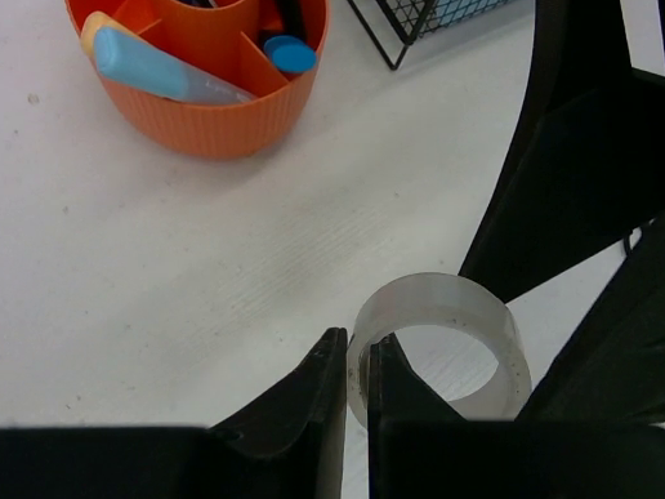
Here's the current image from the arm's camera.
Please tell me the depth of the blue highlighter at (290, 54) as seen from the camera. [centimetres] 28.6 centimetres.
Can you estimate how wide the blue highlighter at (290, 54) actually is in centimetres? 2.0 centimetres.
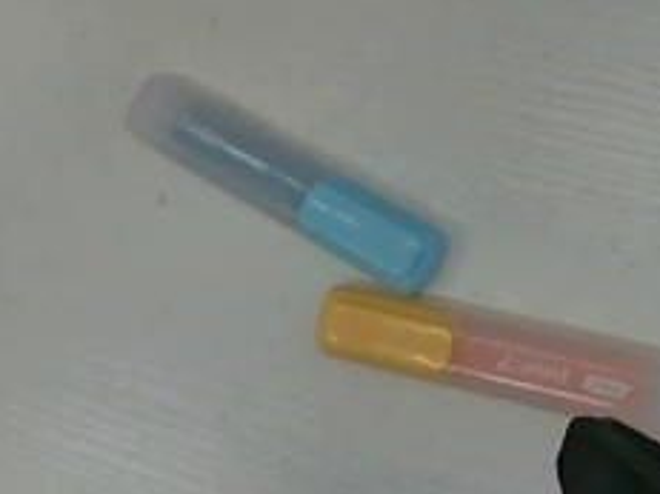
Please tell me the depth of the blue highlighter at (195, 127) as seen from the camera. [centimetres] 39.0 centimetres.
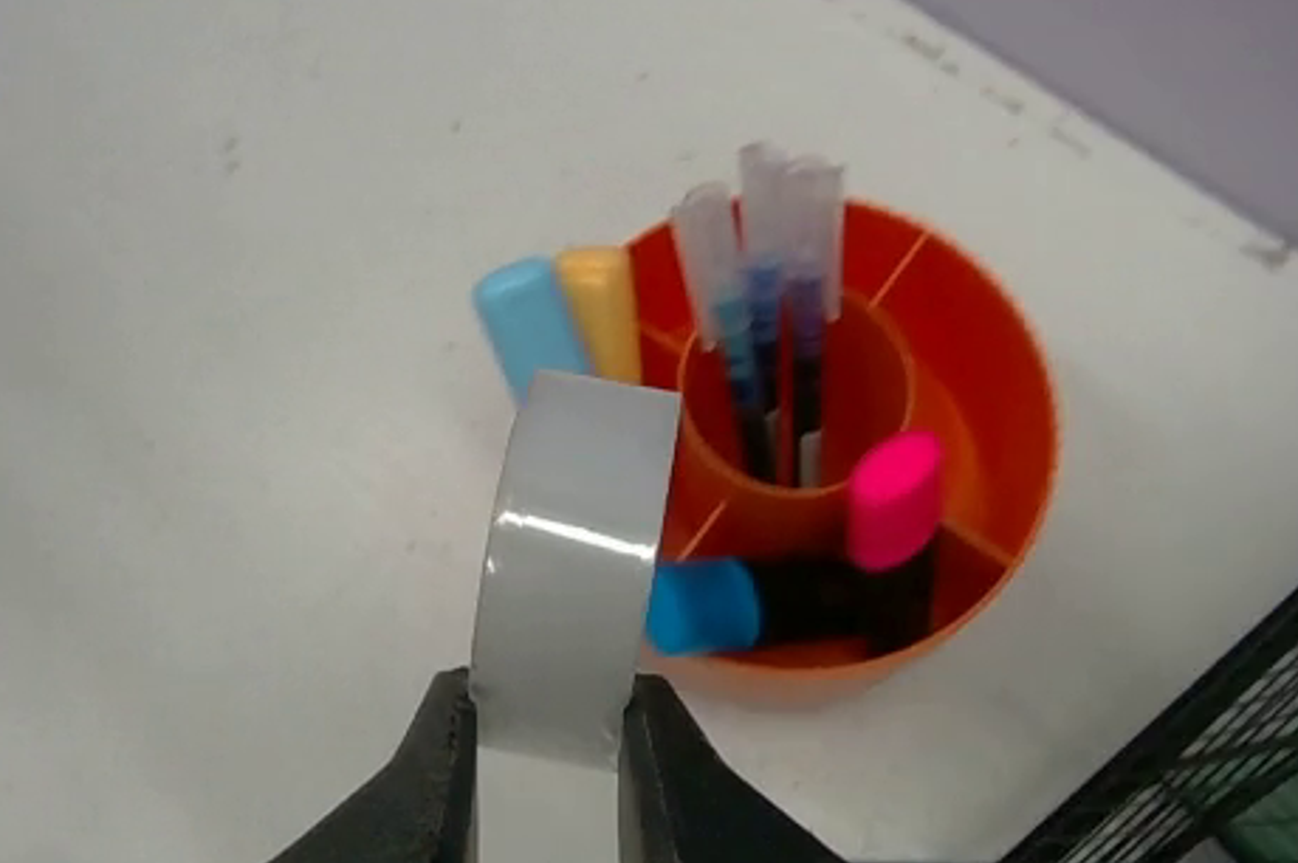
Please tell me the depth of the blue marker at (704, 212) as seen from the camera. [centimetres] 27.4 centimetres.
